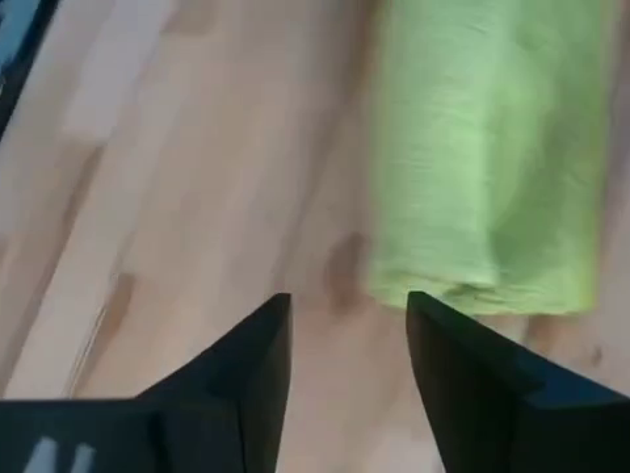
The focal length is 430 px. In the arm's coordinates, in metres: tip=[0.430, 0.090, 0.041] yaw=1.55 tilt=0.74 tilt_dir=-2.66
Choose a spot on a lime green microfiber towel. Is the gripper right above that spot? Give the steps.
Lime green microfiber towel: at (491, 118)
Going straight down, the gripper lands at: (397, 324)
Gap right in the image ≈ 0.039 m
Gap up in the image ≈ 0.066 m
Image right, in the arm's axes = (cos(yaw), sin(yaw)) = (cos(1.55), sin(1.55)) = (0.021, 1.000)
Image up, in the arm's axes = (-sin(yaw), cos(yaw)) = (-1.000, 0.021)
Move = gap right × image right + gap up × image up = 0.039 × (0.021, 1.000) + 0.066 × (-1.000, 0.021) = (-0.065, 0.040) m
Goal = tip + move = (0.430, 0.090) + (-0.065, 0.040) = (0.365, 0.130) m
Length of the move = √((-0.065)² + 0.040²) = 0.076 m
Lined up (within 0.02 m)? 0.076 ≥ 0.02, so no
